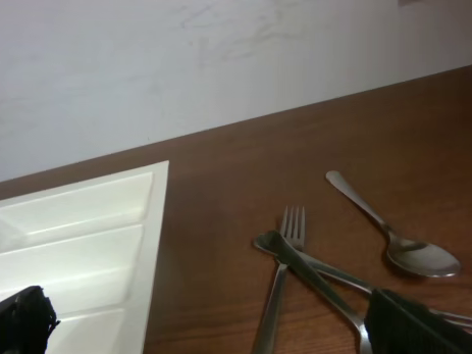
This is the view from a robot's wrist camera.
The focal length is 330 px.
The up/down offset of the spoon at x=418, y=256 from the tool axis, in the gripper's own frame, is 10.2 cm down.
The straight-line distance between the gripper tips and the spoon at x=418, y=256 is 26.0 cm.
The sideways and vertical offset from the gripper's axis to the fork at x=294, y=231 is 9.0 cm right and 11.8 cm down.
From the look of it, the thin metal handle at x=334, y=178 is 39.9 cm from the camera.
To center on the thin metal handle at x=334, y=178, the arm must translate right.
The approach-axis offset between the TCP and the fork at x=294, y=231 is 22.2 cm.
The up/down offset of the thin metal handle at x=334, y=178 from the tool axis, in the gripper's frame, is 8.9 cm down.
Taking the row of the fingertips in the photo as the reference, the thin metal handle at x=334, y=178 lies above it.
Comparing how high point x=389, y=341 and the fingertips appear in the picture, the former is lower.
